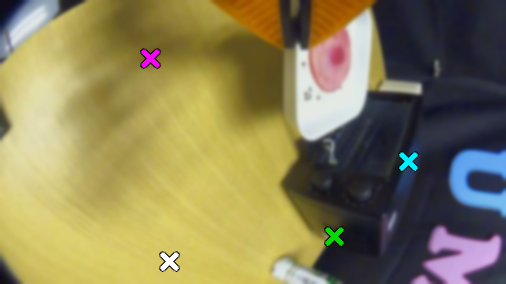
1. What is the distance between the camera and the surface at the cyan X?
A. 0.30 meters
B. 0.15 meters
A
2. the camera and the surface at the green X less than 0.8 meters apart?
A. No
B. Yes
B
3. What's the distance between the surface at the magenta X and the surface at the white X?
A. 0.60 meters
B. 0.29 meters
B
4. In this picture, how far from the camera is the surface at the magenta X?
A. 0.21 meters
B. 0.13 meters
A
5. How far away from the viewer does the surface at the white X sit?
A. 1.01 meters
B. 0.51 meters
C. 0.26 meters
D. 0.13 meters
C
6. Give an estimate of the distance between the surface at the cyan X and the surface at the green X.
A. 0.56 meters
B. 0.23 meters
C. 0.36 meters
B
